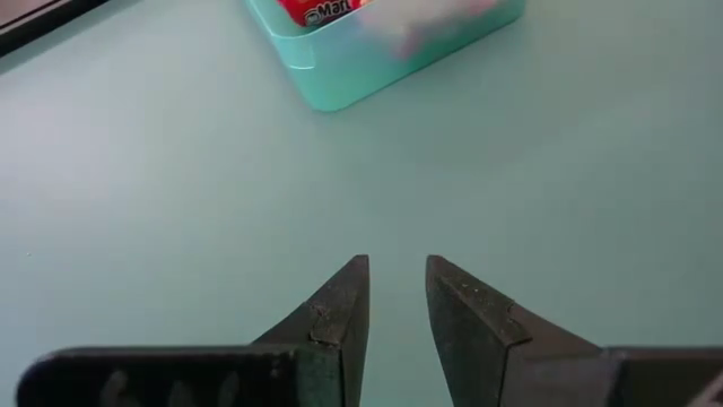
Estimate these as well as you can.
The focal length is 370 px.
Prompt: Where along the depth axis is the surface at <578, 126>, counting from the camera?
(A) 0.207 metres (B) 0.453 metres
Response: A

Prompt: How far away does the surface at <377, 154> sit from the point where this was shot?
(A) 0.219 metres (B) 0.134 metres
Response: A

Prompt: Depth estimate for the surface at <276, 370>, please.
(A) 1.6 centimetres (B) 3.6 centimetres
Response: B

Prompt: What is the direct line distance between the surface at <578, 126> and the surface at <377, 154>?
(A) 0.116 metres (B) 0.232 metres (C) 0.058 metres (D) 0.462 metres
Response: A

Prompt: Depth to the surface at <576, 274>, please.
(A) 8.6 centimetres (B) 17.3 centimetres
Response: B

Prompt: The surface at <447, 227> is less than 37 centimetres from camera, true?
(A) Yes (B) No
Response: A

